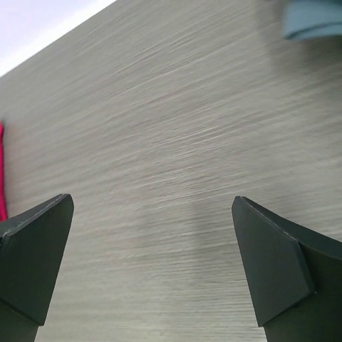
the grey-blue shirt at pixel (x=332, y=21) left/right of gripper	right
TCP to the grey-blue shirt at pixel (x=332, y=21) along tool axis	10 cm
